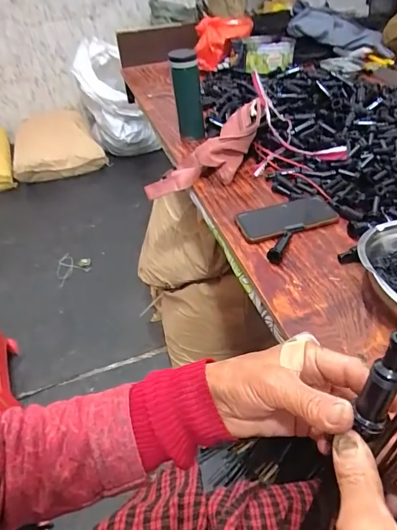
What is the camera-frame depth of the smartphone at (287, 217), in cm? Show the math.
Edge pixels: (239, 230), (331, 207)
Actual size parallel to the image plane ≈ 15.8 cm
Size in the image = √((331 − 239)² + (230 − 207)²) = 95 px
Focal length ≈ 400 px
Depth = focal length × actual size ÷ size in the image = 400 × 15.8 ÷ 95 = 66.5 cm
